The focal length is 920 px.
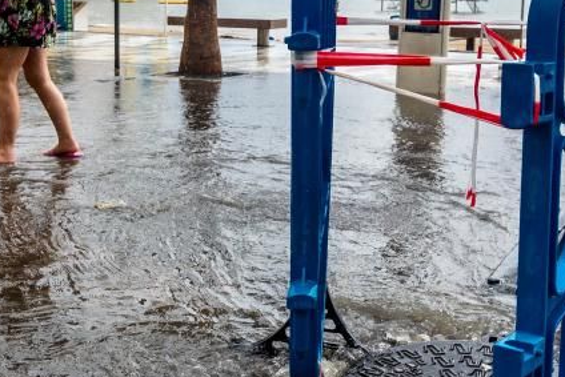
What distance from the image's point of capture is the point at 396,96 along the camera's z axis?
12.3m

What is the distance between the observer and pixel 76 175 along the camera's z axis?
646 centimetres

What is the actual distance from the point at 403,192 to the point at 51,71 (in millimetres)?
9156

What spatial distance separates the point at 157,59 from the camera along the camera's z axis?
1746cm

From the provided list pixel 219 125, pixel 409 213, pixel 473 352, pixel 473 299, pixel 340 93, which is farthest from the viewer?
pixel 340 93

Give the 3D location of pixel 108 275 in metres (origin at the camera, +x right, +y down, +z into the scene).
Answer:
(-0.82, 0.41, 4.31)

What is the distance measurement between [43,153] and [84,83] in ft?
18.1

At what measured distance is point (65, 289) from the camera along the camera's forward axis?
4.08m

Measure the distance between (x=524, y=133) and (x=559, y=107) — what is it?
0.36ft

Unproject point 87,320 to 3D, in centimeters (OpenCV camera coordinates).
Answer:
(-79, 53, 371)

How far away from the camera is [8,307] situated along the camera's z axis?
3.82 meters

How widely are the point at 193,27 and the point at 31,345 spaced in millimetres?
11578

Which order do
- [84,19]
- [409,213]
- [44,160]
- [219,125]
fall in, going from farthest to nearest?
[84,19] > [219,125] > [44,160] > [409,213]

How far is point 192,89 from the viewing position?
12268mm

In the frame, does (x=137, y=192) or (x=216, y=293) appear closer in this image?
(x=216, y=293)

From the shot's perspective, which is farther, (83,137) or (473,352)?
(83,137)

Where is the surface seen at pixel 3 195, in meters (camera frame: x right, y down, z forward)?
(-1.76, 0.04, 5.77)

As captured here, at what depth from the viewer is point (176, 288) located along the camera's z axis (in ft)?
13.6

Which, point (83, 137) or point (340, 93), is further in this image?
point (340, 93)

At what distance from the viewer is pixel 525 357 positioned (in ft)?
6.67

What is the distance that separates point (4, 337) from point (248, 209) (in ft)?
7.62

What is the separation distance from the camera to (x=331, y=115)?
2.87 meters

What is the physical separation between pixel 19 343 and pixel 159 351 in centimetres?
53
